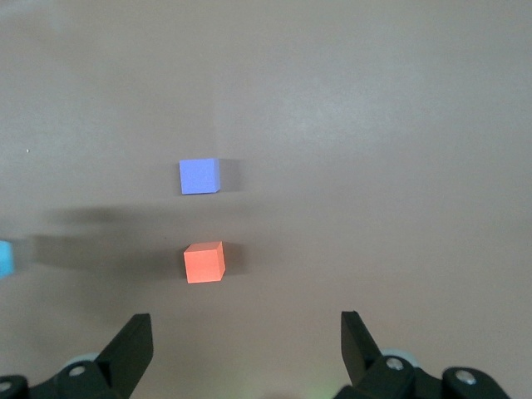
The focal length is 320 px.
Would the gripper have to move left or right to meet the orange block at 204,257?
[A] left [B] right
A
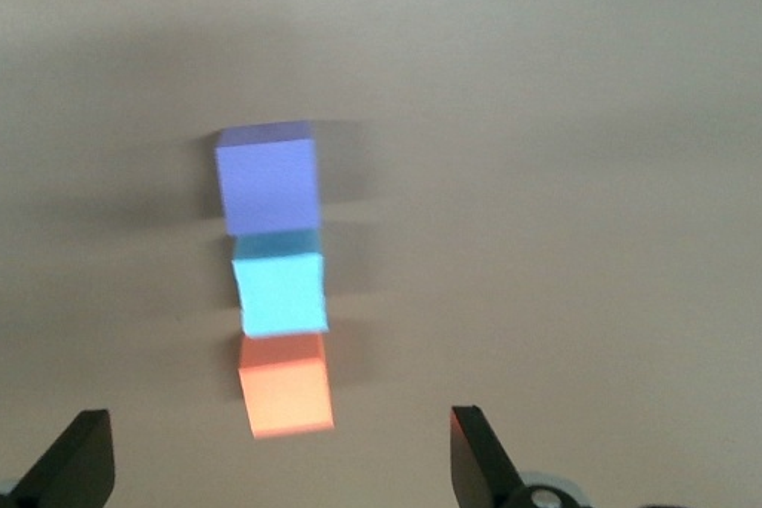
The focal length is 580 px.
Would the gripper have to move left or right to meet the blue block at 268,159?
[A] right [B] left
B
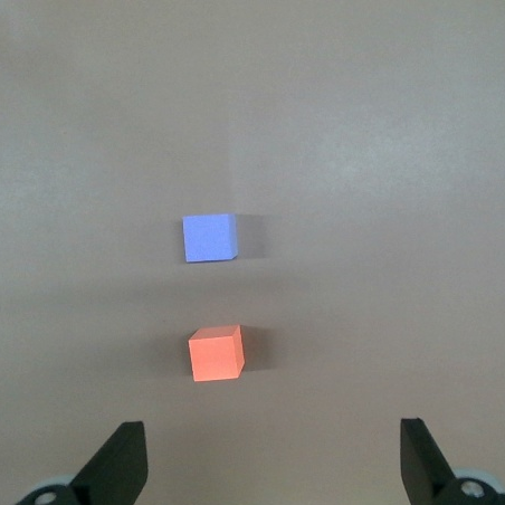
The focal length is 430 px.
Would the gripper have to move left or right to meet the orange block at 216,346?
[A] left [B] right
A
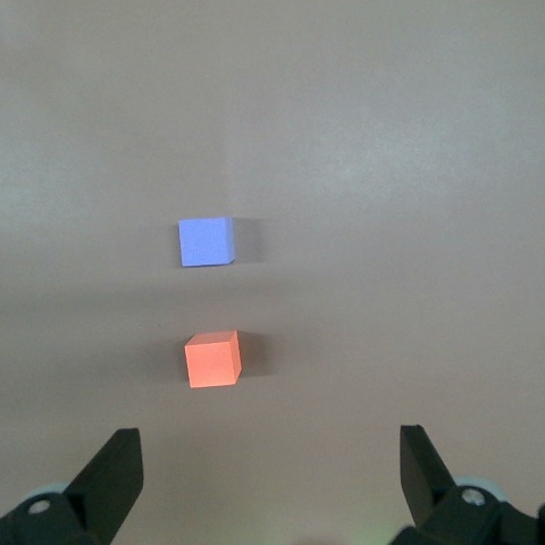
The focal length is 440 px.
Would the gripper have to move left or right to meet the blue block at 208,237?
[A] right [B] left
B
